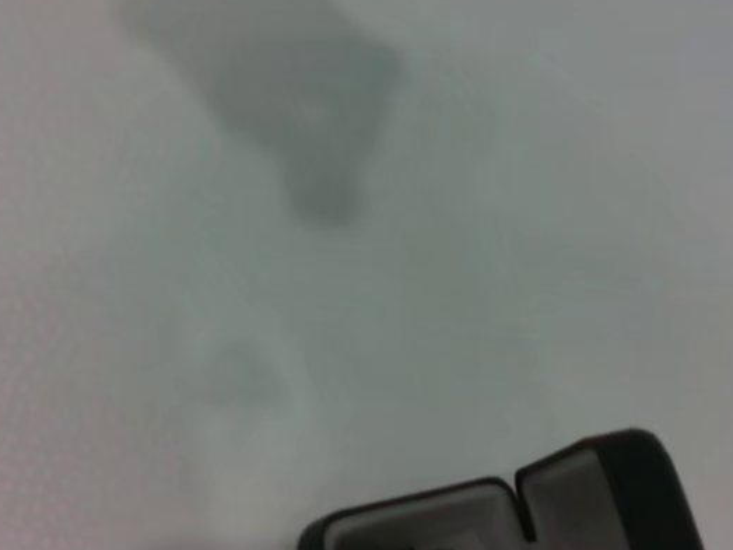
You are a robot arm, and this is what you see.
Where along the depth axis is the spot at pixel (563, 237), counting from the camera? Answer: Close to 348 mm.
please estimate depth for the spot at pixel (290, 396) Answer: 257 mm from the camera.
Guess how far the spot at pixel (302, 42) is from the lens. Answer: That's 315 mm.
